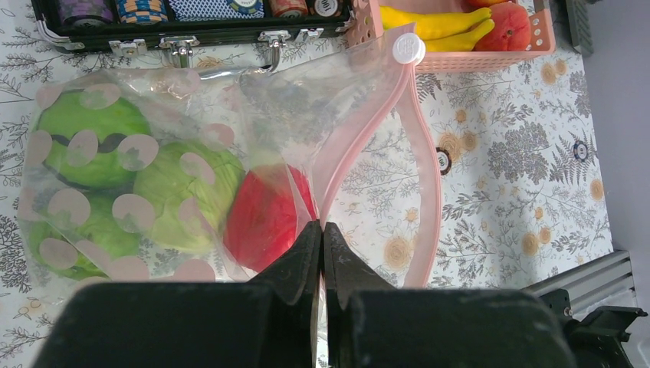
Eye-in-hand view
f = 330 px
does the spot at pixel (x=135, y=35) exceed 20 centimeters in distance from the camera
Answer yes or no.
yes
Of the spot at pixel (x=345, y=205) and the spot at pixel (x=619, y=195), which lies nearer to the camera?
the spot at pixel (x=345, y=205)
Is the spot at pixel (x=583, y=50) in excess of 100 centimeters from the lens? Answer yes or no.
no
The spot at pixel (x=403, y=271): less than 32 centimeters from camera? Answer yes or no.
no
